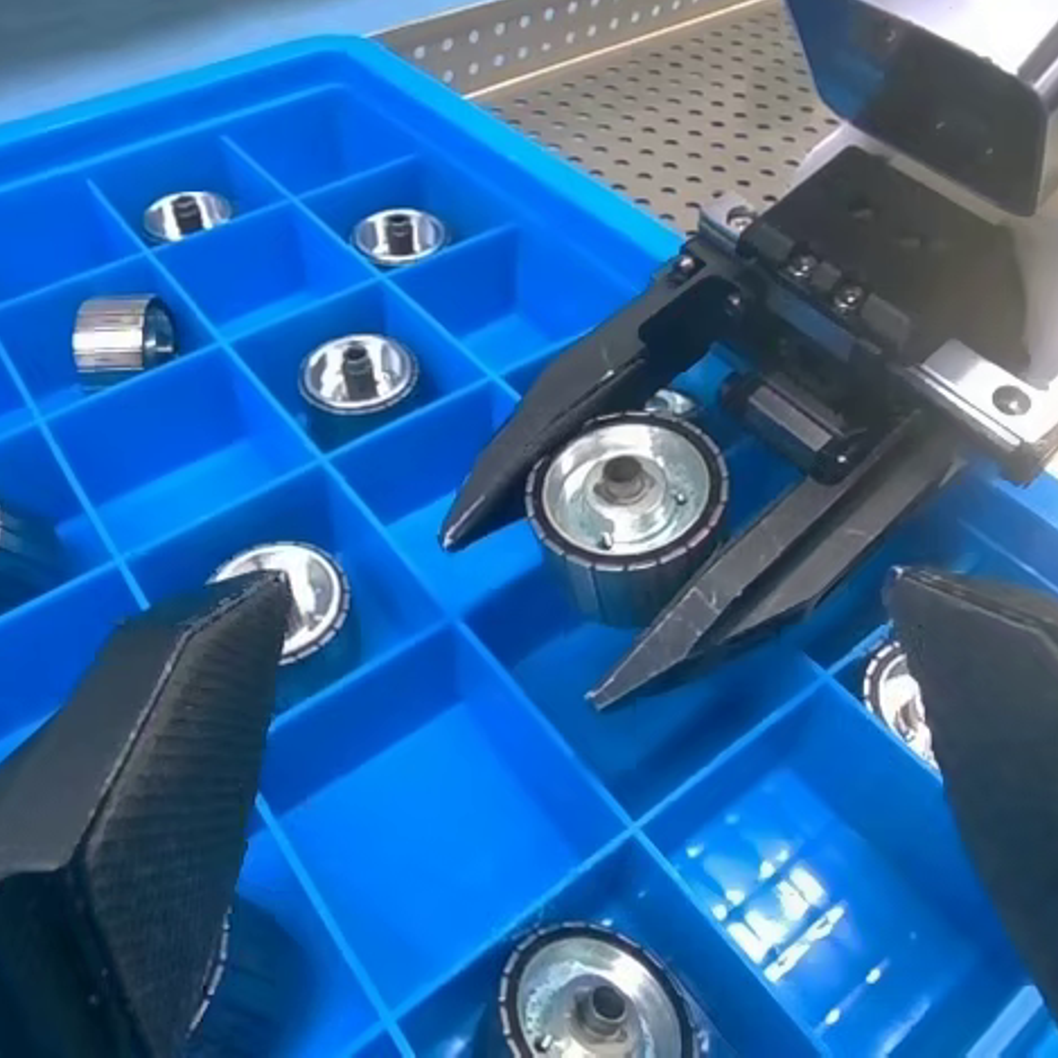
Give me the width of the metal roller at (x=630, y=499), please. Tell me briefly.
3.7 centimeters or so.
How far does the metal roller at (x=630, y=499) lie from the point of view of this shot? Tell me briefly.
Roughly 16.0 centimeters from the viewpoint.
